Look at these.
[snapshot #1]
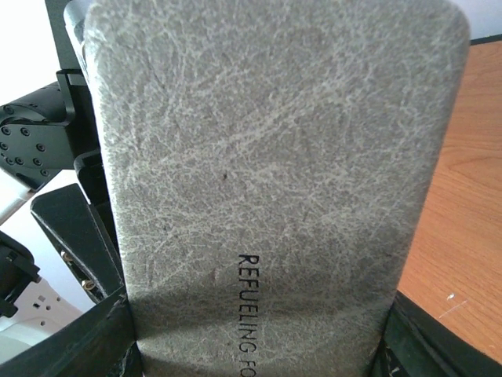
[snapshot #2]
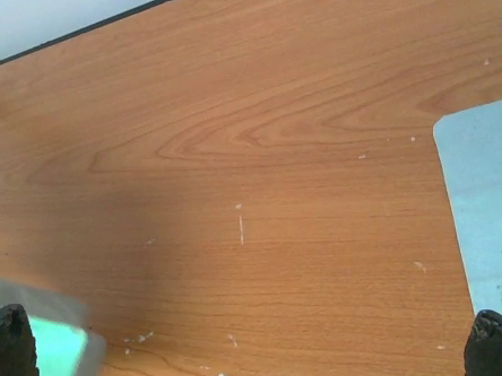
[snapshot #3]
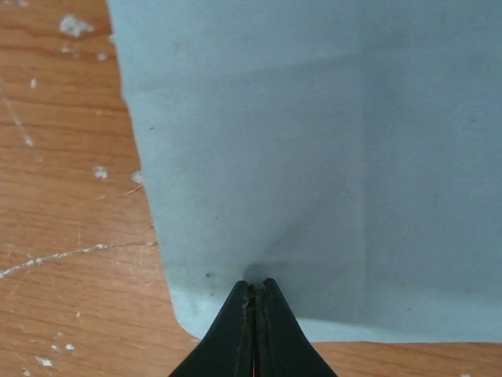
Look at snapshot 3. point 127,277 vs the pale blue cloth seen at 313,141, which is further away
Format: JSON {"result": "point 127,277"}
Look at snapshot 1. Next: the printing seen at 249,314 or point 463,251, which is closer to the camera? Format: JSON {"result": "printing seen at 249,314"}
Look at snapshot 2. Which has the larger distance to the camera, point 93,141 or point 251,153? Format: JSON {"result": "point 93,141"}
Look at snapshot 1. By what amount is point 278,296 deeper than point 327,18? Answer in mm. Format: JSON {"result_mm": 23}
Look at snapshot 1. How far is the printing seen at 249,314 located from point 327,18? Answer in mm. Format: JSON {"result_mm": 64}
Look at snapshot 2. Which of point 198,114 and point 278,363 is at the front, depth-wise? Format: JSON {"result": "point 278,363"}
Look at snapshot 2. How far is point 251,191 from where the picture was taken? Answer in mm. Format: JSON {"result_mm": 349}
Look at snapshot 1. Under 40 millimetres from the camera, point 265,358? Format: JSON {"result": false}
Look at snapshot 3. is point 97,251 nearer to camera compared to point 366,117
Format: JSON {"result": false}
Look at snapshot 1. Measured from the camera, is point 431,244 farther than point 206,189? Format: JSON {"result": true}
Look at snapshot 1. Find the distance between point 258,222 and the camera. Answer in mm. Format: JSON {"result_mm": 62}
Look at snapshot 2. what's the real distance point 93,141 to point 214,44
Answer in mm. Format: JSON {"result_mm": 169}
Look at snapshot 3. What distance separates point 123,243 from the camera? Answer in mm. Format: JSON {"result_mm": 98}
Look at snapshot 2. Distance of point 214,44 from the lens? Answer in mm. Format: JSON {"result_mm": 436}
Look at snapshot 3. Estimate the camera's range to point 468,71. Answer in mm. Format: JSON {"result_mm": 68}
